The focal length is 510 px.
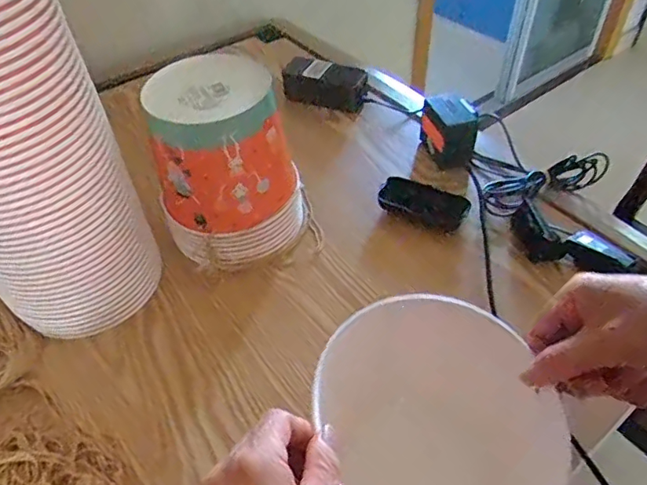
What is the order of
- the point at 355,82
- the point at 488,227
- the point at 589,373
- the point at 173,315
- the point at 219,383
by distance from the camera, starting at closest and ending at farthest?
the point at 589,373
the point at 219,383
the point at 173,315
the point at 488,227
the point at 355,82

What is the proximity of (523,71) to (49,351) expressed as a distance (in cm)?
240.5

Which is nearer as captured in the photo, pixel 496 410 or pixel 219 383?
pixel 496 410

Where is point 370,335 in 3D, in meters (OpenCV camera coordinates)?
(0.043, 0.085, 0.464)

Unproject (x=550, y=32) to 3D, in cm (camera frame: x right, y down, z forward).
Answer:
(101.5, -94.1, 228.6)

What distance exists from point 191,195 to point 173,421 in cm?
22.0

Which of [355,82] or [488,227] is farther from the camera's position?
[355,82]

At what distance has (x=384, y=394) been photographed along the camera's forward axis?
18.32 inches

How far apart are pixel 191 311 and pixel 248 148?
0.19m

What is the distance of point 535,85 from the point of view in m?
2.45

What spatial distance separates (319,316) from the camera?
1.802 ft

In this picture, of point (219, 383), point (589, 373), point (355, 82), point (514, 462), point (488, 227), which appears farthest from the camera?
point (355, 82)

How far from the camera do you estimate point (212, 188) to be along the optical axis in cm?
51.6

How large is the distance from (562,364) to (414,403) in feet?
0.56

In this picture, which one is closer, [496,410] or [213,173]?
[496,410]

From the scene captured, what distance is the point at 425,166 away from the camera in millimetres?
698

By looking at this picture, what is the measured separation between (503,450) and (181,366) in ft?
1.02

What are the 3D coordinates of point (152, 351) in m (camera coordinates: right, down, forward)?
(-0.175, 0.112, 0.524)

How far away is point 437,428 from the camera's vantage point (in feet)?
1.50

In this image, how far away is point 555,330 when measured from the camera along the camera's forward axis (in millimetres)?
336

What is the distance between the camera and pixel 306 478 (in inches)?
10.61

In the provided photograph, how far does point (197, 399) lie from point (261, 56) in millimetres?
650

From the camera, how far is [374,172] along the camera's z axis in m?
0.71
